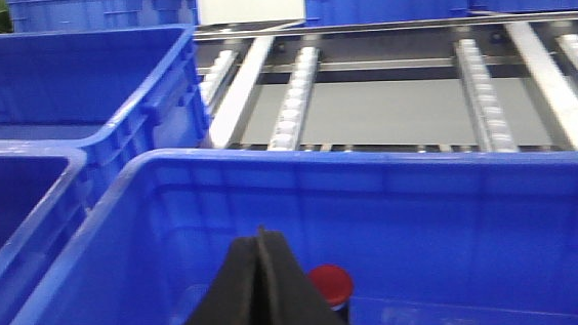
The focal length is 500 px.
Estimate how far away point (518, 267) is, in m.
0.418
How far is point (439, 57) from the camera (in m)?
1.031
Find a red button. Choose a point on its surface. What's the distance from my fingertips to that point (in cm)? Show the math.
Where the fingertips would meet: pixel (260, 273), depth ≈ 11.7 cm
Red button: pixel (329, 279), depth ≈ 40.8 cm
Forward = object depth - fingertip depth = 40.8 - 11.7 = 29.1 cm
Right of the fingertips ≈ 6.3 cm
Down from the fingertips ≈ 8.5 cm
Total distance = sqrt(forward^2 + right^2 + down^2) = sqrt(29.1^2 + 6.3^2 + 8.5^2) = 31.0 cm
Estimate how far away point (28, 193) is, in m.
0.502
